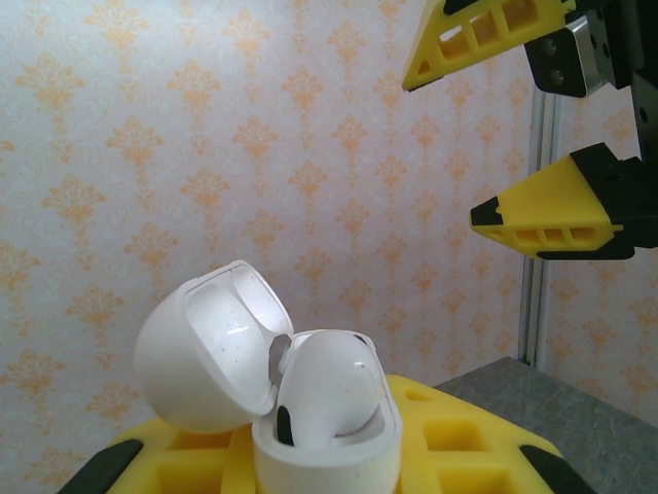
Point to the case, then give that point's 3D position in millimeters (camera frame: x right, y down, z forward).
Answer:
[327,448], at (1, 29, 59)

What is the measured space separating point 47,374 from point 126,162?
0.849ft

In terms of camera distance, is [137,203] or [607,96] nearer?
[137,203]

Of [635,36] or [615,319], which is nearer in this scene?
[635,36]

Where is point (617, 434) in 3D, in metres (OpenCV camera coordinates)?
(0.449, 0.286, 0.613)

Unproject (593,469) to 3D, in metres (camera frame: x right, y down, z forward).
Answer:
(0.372, 0.305, 0.552)

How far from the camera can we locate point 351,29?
0.557m

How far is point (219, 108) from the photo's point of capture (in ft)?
1.623

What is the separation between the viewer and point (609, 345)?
729 mm

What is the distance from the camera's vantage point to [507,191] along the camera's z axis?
0.702 ft

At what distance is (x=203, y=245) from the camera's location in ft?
1.694

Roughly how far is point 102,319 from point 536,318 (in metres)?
0.788

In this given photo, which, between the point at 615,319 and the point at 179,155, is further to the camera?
the point at 615,319

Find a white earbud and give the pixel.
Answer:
(331, 383)

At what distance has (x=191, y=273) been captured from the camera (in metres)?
0.515

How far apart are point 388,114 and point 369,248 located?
8.10 inches

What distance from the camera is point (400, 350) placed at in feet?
2.332

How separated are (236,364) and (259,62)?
0.517 m

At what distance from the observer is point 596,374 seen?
758mm
